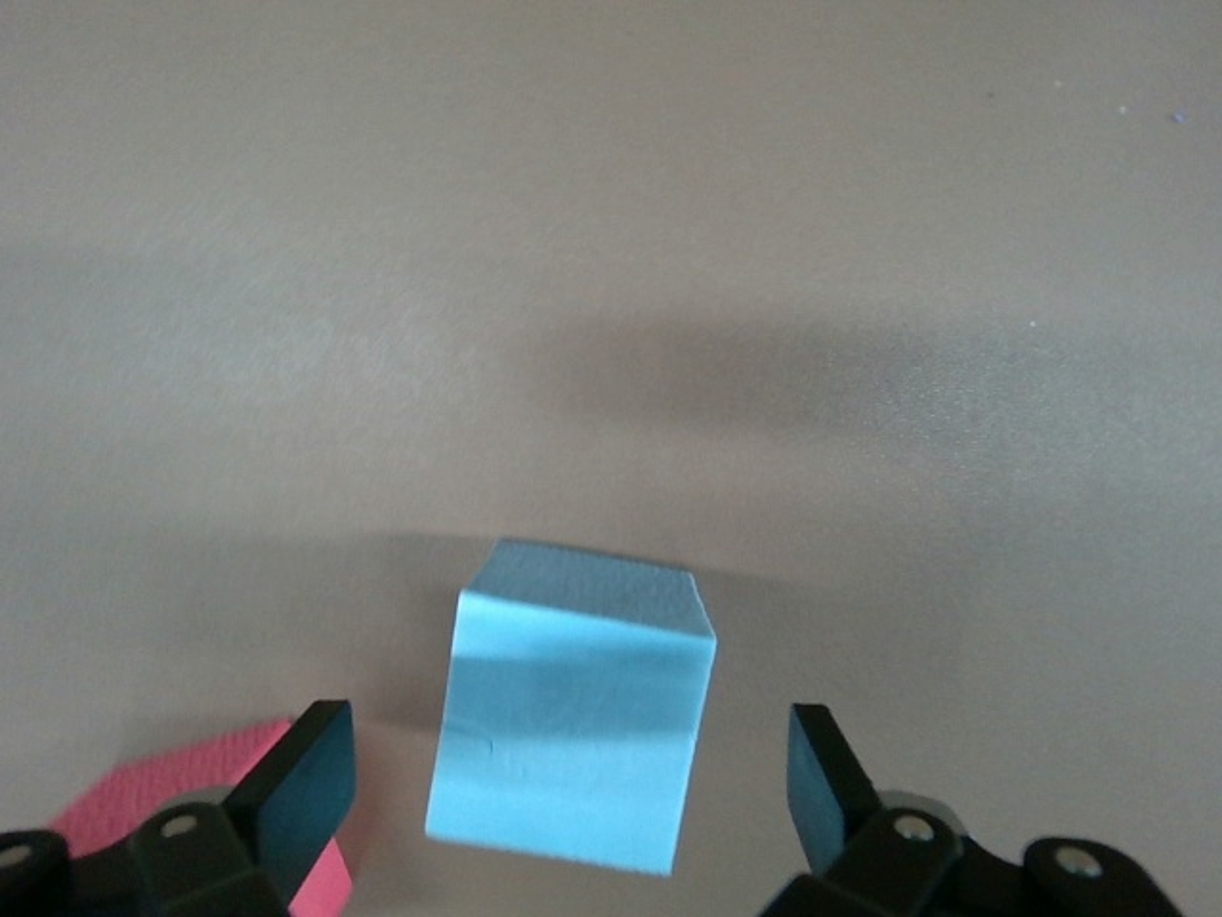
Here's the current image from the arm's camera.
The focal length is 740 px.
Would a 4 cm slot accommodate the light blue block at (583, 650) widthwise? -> No
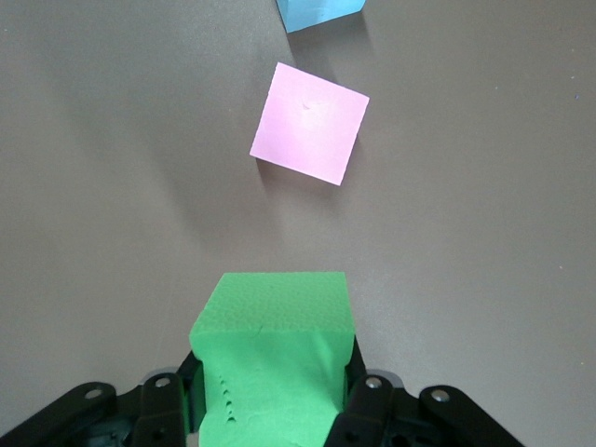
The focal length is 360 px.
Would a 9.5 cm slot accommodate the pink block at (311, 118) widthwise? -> Yes
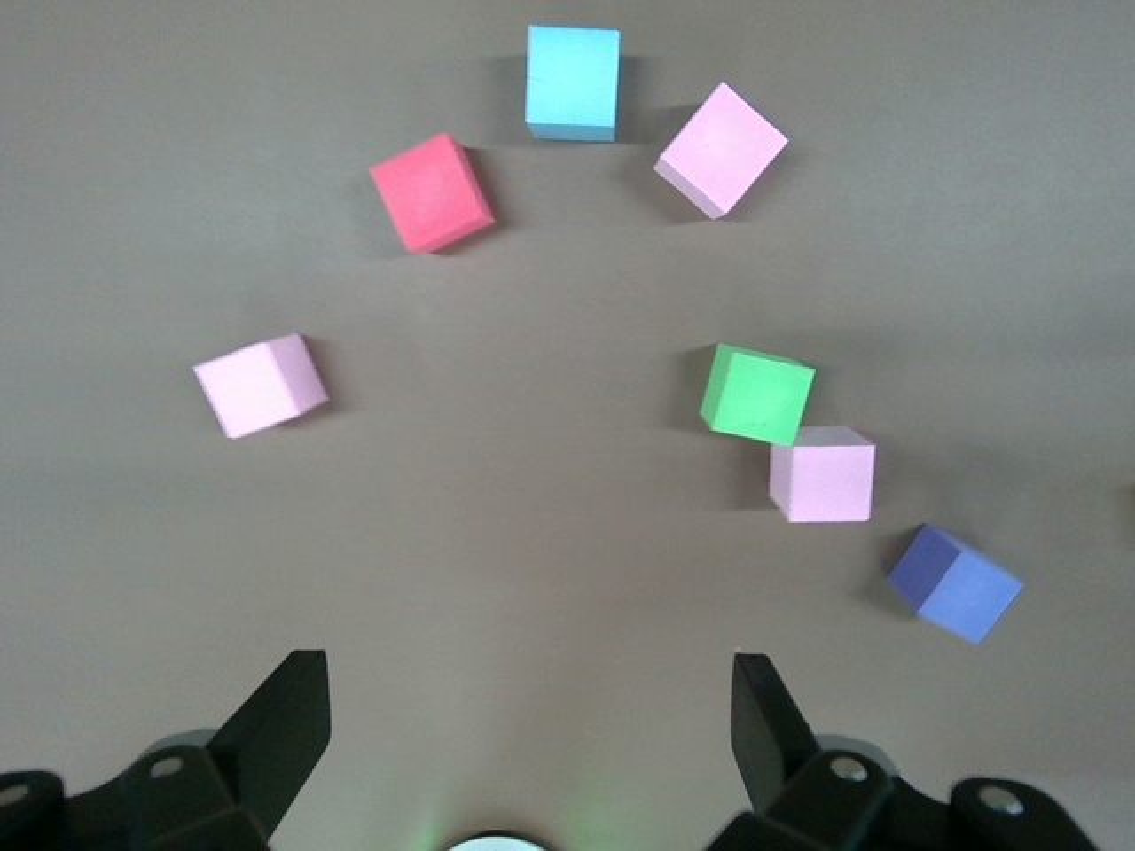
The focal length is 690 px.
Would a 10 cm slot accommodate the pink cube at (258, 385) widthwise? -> Yes
